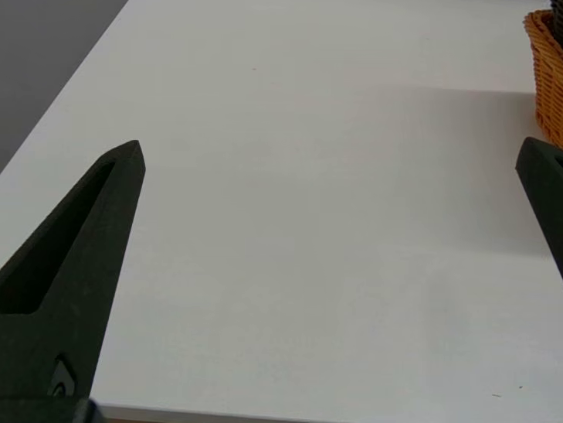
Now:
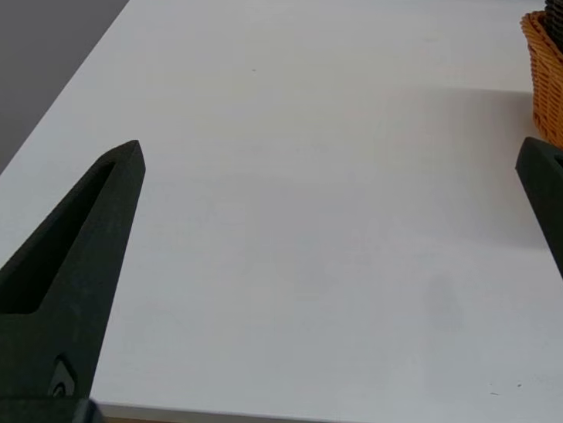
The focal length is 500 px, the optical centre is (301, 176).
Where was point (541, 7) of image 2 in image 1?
[545, 5]
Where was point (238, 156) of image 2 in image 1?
[238, 155]
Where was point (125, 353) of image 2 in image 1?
[125, 354]
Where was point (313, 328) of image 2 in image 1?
[315, 329]
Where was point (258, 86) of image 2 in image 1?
[259, 85]
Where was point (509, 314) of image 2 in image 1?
[511, 315]
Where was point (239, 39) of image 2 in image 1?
[240, 37]
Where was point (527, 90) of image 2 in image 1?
[530, 91]
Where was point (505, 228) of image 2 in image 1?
[507, 228]
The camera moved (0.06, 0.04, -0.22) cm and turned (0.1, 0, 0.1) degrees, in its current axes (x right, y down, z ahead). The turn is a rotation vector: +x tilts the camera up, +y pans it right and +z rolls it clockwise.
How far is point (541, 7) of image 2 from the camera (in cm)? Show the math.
Match in image 1: (545, 5)
Lens distortion: small
Corrected for the turn = (545, 5) rotated by (-0.1, 0, -0.1) degrees = (545, 6)
Shift in x = 545 − 541 = 4 px, too small to triangulate
Depth by eye ≈ 68.0 cm
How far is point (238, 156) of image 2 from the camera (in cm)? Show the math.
Match in image 1: (238, 155)
Lens distortion: small
Corrected for the turn = (238, 155) rotated by (-0.1, 0, -0.1) degrees = (238, 156)
Shift in x = 238 − 238 = 0 px, too small to triangulate
Depth by eye ≈ 41.3 cm
